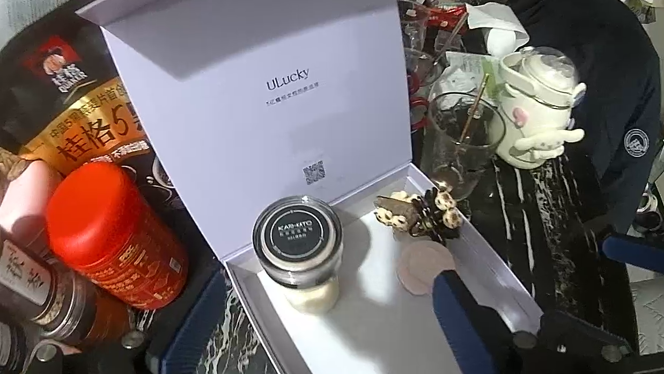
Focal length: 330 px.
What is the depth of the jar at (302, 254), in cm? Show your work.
Physical size ≈ 5.7 cm
Opposite edges: (256, 254), (341, 254)
Apparent size = 341 - 256 = 85 px
Depth = focal length · physical size / apparent size = 330 · 5.7 / 85 = 22.1 cm
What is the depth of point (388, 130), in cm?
29.9
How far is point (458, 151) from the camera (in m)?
0.315
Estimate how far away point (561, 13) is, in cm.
44.0
